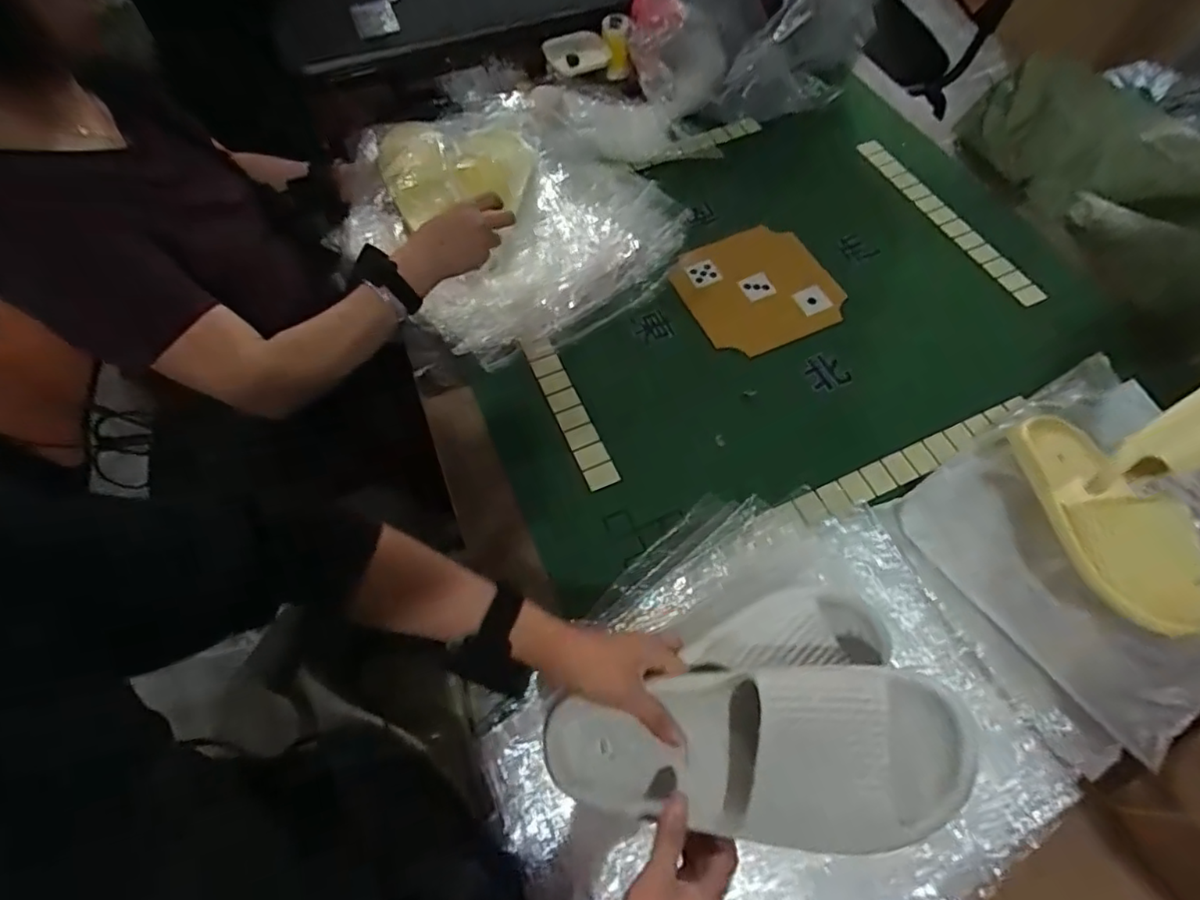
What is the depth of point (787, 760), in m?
0.378
